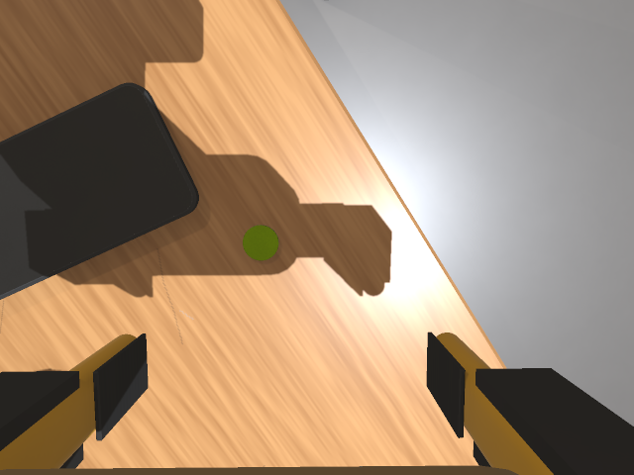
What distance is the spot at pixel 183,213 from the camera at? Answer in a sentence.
The distance from the camera to the spot at pixel 183,213 is 218mm.

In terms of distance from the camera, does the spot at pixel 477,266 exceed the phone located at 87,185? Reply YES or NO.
YES

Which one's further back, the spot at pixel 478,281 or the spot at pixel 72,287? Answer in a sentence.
Between the spot at pixel 72,287 and the spot at pixel 478,281, the one that lies farther from the camera is the spot at pixel 478,281.

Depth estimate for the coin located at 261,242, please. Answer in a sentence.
The z-distance from the camera to the coin located at 261,242 is 226mm.

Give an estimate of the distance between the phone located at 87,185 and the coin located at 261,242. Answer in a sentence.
A straight line from the phone located at 87,185 to the coin located at 261,242 would be 92mm long.

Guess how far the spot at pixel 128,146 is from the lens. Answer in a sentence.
The depth at the spot at pixel 128,146 is 212mm.

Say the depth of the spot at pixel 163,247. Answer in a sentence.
The distance between the lens and the spot at pixel 163,247 is 228mm.

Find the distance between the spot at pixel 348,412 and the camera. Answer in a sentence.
From where the picture was taken, the spot at pixel 348,412 is about 244mm away.

